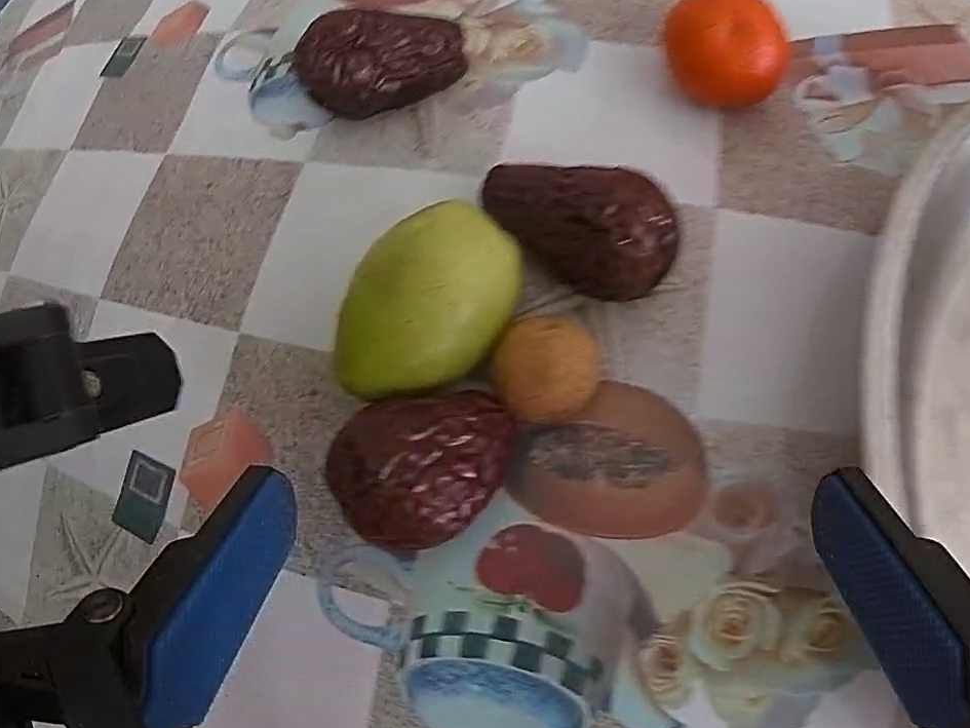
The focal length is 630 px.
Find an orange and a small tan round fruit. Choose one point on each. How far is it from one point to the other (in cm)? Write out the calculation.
Orange: pixel (725, 44), depth: about 16.6 cm
Small tan round fruit: pixel (544, 370), depth: about 14.0 cm
Offset across the image: about 10.2 cm
Depth offset = 16.6 - 14.0 = 2.6 cm
Straight-line distance = sqrt(offset across the image^2 + depth offset^2) = sqrt(10.2^2 + 2.6^2) = 10.5 cm
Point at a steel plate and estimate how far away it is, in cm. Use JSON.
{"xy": [964, 225], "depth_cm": 16.0}
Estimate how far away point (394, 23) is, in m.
0.18
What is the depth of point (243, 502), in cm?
9.0
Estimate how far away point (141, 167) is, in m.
0.20
